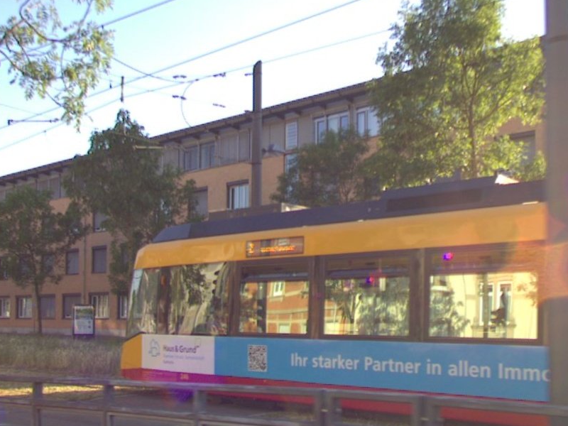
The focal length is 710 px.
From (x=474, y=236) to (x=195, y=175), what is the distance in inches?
1582

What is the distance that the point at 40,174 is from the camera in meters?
60.3

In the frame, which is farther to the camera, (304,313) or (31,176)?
(31,176)

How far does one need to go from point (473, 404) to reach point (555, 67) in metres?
7.25

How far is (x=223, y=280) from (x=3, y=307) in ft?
186

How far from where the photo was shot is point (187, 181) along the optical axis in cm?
4154

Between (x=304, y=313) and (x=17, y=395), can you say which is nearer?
(x=304, y=313)

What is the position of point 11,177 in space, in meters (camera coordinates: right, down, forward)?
(-23.76, -2.96, 62.18)

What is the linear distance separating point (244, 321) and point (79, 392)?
4.24 m

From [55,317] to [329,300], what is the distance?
51.8 m

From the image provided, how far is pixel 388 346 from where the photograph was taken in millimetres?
9798

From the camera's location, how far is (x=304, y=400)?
1082cm

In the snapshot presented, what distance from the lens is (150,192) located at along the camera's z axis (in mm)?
23194

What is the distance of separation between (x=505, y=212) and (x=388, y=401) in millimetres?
2954

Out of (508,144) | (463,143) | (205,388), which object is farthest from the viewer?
(463,143)

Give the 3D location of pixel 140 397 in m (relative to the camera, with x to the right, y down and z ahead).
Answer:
(-2.73, 3.38, 13.11)

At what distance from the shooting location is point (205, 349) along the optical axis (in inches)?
479

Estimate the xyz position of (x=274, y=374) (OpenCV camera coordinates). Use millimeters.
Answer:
(-161, 2500, 11105)

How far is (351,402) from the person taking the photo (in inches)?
398

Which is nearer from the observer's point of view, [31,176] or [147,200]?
[147,200]

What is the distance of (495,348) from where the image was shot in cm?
880

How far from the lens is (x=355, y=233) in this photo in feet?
34.3

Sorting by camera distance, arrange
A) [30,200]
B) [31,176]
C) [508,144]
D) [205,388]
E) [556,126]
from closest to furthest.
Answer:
[556,126], [205,388], [508,144], [30,200], [31,176]
